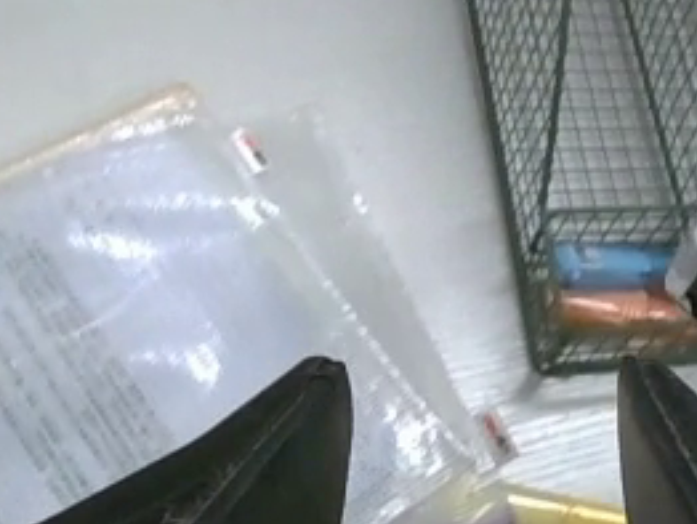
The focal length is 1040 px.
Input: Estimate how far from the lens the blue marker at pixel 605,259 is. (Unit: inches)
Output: 19.0in or so.
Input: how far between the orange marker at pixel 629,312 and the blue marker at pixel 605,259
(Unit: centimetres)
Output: Somewhere around 2.8cm.
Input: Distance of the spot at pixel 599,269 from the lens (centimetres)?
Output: Looks like 47.7cm.
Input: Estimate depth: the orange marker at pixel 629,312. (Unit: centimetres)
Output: That's 47.7cm.
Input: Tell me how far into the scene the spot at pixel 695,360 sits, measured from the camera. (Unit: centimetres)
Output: I'd estimate 48.9cm.
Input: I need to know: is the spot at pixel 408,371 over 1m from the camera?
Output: No.
